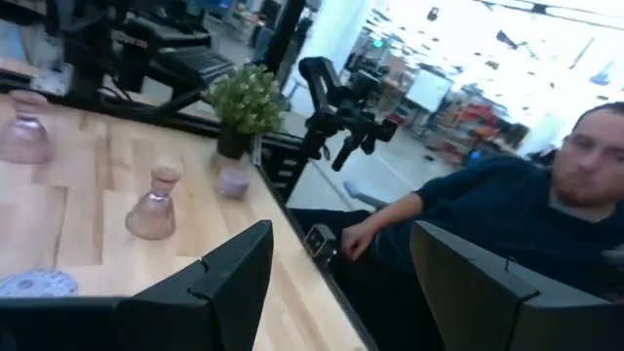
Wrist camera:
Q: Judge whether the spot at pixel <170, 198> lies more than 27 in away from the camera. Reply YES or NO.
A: NO
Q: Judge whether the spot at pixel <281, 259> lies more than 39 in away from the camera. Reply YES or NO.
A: NO
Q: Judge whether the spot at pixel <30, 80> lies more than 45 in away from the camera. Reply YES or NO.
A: NO
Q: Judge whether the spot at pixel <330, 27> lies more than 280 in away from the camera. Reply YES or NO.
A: NO
